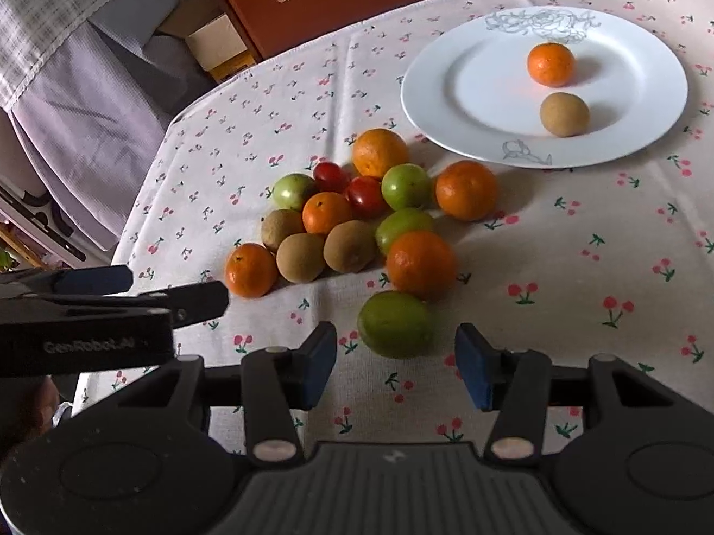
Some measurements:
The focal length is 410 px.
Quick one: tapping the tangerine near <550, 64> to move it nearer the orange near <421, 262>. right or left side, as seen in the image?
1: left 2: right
2
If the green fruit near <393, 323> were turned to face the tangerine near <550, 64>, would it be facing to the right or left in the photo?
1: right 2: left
1
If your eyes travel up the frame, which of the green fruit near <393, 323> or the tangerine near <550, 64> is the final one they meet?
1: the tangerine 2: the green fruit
1
